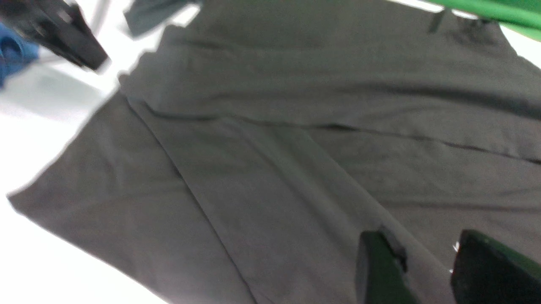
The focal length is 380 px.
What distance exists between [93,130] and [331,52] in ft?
0.979

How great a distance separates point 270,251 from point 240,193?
6.8cm

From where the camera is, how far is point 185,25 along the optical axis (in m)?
0.503

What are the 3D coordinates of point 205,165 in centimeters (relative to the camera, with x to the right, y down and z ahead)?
(-6.9, 0.9, 41.3)

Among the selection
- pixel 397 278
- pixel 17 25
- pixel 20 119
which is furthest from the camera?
pixel 20 119

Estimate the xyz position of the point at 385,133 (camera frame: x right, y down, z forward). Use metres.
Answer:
(0.128, -0.026, 0.425)

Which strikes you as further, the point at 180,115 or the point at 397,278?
the point at 180,115

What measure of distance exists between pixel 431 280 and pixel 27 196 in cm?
41.6

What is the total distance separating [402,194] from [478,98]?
155mm

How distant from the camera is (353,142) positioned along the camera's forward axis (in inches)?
16.65

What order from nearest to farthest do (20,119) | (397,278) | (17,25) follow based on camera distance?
(397,278), (17,25), (20,119)

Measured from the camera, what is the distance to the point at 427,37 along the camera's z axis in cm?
48.2

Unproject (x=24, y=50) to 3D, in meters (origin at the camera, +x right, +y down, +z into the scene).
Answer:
(-0.305, -0.134, 0.478)

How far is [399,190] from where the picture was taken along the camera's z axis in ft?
1.295

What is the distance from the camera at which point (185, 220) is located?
38.9cm

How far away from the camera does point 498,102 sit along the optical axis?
1.433 ft

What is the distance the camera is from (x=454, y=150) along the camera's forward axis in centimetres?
41.2

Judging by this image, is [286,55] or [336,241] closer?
[336,241]

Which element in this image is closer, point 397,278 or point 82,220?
point 397,278

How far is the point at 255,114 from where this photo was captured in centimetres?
43.9

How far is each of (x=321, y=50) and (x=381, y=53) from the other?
75 millimetres

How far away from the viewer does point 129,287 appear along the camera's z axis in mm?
365
